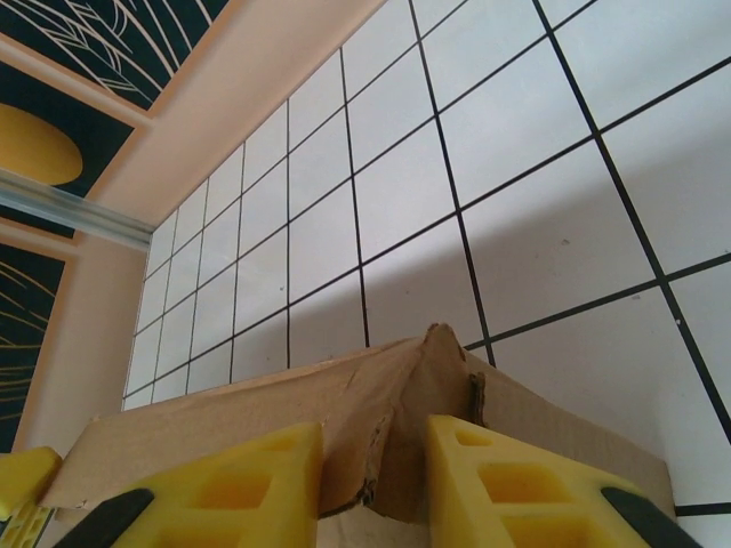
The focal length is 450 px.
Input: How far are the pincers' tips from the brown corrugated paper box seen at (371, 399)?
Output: 10 mm
